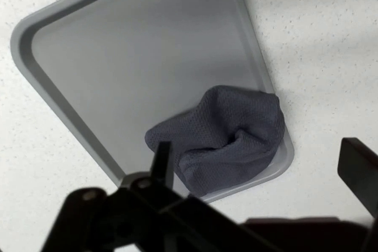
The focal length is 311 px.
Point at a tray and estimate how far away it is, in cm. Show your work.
Location: (115, 61)
Edge pixels: (53, 110), (247, 12)
Apparent size = √((247 − 53)² + (110 − 12)²) = 217 px
Physical size ≈ 29.7 cm
Depth = focal length × physical size ÷ apparent size = 311 × 29.7 ÷ 217 = 42.6 cm
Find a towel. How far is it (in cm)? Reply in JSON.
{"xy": [229, 133], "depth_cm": 49.8}
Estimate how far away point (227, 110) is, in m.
0.475
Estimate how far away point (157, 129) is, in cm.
48.3
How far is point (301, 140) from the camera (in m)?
0.533
